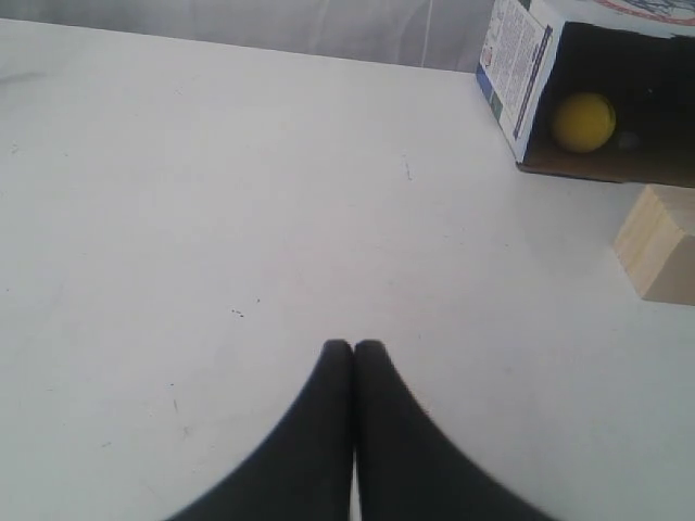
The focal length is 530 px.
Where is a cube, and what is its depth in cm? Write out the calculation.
Location: (658, 241)
Edges: (654, 186), (654, 301)
Size in the image = 301 - 186 = 115 px
Real size ~ 8.1 cm
Depth = focal length * real size / size in the image = 530 * 8.1 / 115 = 37.3 cm
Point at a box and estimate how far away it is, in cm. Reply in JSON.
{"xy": [519, 65], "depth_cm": 50.1}
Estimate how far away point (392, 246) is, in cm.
38.8
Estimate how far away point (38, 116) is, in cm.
47.7
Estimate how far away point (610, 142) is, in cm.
52.8
